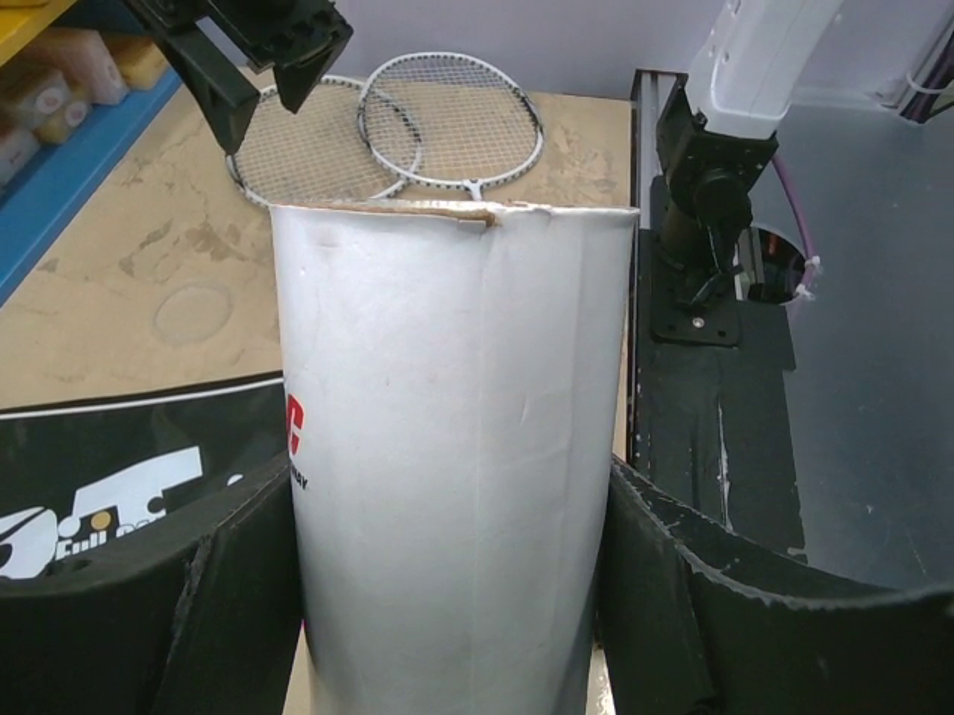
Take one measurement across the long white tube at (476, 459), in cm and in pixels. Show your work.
Real size ≈ 5.4 cm
Endpoints: (291, 459), (610, 459)
Apparent size = 610 − 291 = 319 px
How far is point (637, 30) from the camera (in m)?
0.66
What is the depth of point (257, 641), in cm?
9.9
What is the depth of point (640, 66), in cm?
68.7
